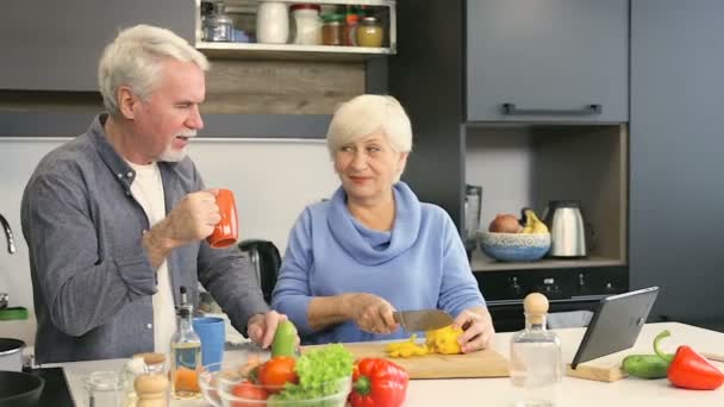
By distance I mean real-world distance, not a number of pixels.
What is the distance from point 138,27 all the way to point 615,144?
1.97 m

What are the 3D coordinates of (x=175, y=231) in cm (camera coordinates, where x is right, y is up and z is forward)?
(-37, -6, 204)

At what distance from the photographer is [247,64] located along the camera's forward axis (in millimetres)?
3758

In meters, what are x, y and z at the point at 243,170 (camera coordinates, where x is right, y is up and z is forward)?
(-0.43, 0.12, 3.69)

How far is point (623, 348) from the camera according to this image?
83.0 inches

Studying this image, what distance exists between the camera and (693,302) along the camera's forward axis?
3.71 meters

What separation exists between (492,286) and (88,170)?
1651mm

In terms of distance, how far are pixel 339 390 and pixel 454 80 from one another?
2.10 m

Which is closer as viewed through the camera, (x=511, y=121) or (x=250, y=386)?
(x=250, y=386)

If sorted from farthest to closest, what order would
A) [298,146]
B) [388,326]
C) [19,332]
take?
[298,146]
[19,332]
[388,326]

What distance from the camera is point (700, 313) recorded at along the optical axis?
373 centimetres

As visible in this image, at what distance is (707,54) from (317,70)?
1420mm

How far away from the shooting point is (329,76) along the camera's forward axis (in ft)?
12.7

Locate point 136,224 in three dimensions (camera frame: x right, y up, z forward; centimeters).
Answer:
(-50, -5, 227)

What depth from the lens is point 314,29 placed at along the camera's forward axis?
3.62 meters

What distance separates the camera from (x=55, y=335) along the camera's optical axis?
2.21 m

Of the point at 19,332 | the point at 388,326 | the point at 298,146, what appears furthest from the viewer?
the point at 298,146

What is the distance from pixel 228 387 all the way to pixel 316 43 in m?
2.26

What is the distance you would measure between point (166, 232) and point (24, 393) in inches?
19.3

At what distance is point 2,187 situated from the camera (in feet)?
11.1

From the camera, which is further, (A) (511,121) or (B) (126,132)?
(A) (511,121)

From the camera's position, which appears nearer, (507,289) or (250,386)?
(250,386)

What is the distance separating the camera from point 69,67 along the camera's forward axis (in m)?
3.19
